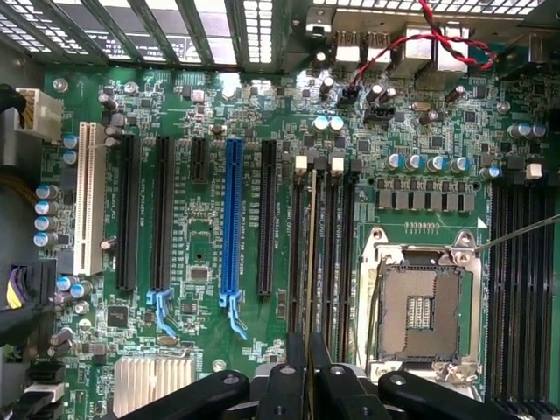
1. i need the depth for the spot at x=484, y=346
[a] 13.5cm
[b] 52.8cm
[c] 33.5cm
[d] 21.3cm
[d] 21.3cm
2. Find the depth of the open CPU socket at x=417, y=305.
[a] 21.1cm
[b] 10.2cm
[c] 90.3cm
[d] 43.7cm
[a] 21.1cm
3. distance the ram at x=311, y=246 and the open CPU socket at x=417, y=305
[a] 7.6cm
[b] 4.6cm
[a] 7.6cm
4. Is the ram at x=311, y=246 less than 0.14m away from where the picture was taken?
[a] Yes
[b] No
[b] No
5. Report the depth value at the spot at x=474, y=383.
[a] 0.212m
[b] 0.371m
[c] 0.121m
[a] 0.212m
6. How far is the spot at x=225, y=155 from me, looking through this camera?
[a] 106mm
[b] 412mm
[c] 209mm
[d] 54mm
[c] 209mm
